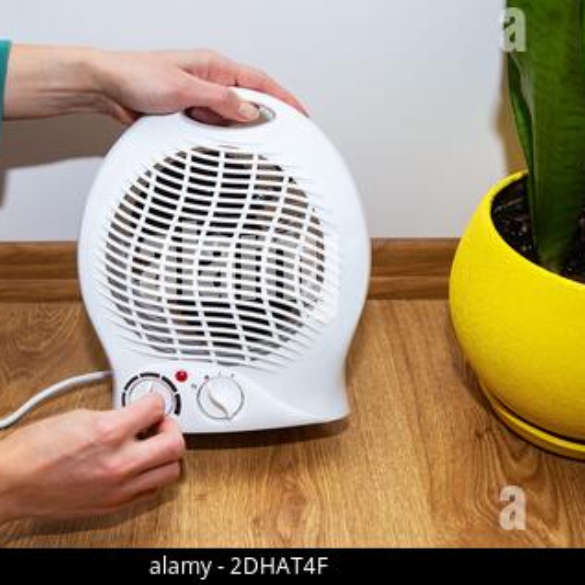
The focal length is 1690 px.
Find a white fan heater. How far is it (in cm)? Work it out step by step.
Position in the image: (227, 267)
Opposite edges: (201, 124), (252, 429)
Size in the image = √((252 − 201)² + (429 − 124)²) = 309 px
Physical size ≈ 22.1 cm
Depth = focal length × physical size / size in the image = 1690 × 22.1 / 309 = 120.9 cm
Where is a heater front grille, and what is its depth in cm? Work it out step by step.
Position in the image: (217, 260)
Opposite edges: (103, 229), (335, 291)
Size in the image = √((335 − 103)² + (291 − 229)²) = 240 px
Physical size ≈ 17.0 cm
Depth = focal length × physical size / size in the image = 1690 × 17.0 / 240 = 119.7 cm
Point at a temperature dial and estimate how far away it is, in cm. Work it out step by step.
Position in the image: (151, 387)
Opposite edges: (126, 387), (177, 396)
Size in the image = √((177 − 126)² + (396 − 387)²) = 52 px
Physical size ≈ 3.8 cm
Depth = focal length × physical size / size in the image = 1690 × 3.8 / 52 = 123.5 cm
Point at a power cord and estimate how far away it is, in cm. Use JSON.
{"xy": [4, 420], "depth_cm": 132.8}
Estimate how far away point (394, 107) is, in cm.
137.9
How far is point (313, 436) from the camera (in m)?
1.33
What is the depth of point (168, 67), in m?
1.25
